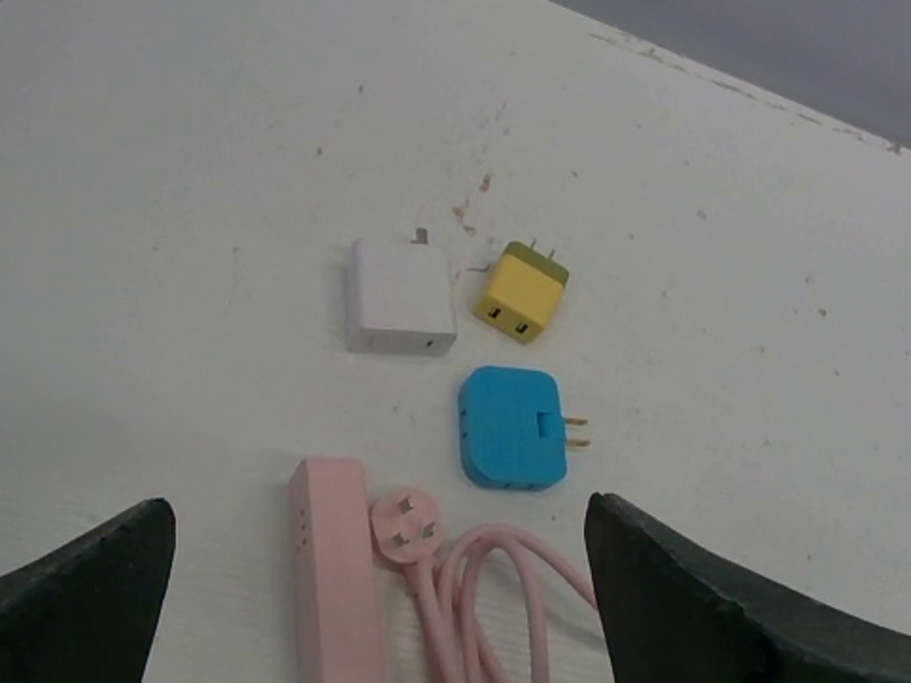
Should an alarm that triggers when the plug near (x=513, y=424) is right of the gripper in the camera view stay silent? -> no
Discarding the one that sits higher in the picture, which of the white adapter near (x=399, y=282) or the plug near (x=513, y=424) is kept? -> the plug
